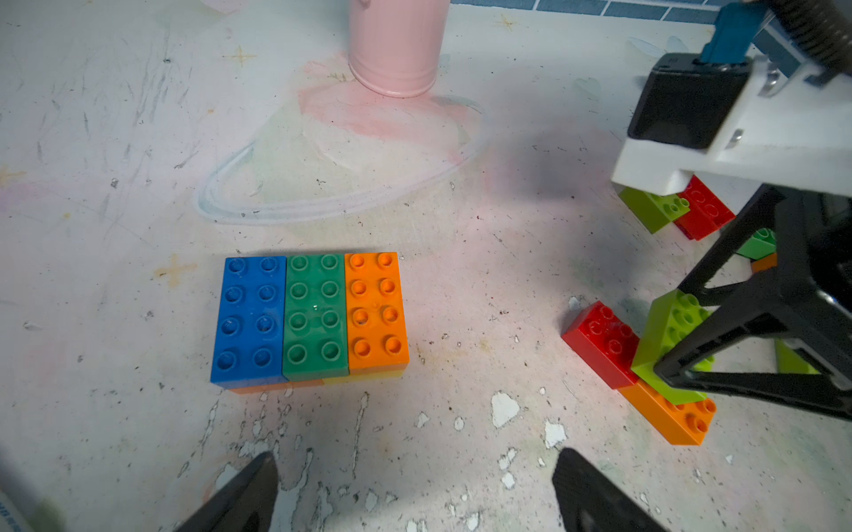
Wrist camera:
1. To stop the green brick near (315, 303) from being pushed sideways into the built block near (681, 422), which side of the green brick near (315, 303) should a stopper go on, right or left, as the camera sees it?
right
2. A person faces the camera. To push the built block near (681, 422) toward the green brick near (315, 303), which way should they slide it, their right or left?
right
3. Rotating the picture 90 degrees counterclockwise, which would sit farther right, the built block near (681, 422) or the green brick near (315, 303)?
the built block
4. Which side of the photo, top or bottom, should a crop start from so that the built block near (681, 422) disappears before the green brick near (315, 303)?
bottom
